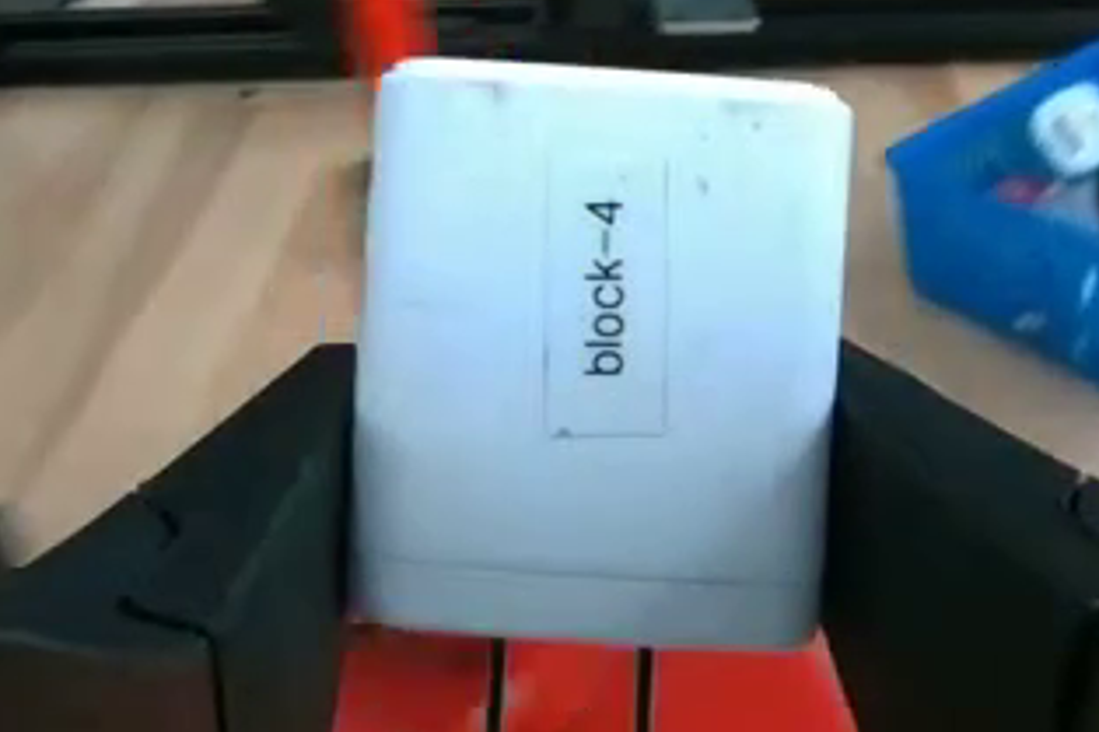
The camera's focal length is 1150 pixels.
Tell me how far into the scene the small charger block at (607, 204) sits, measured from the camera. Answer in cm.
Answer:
The small charger block at (607, 204) lies at roughly 8.4 cm from the camera.
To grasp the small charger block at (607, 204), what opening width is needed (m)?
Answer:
The span of the small charger block at (607, 204) from edge to edge is 0.036 m.
